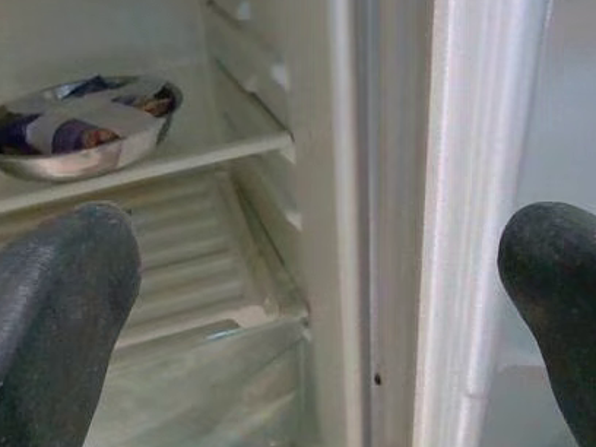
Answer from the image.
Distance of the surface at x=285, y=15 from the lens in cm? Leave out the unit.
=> 40.8
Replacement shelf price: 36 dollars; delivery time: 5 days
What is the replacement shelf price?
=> 36 dollars
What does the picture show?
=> A gripper's two dark fingers are in front of an open fridge with a metal bowl holding wrapped items on a shelf.
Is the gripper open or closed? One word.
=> Open
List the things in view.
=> Fridge, door, shelves, metal bowl, wrapped items, gripper fingers
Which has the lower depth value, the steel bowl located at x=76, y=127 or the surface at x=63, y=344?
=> surface at x=63, y=344
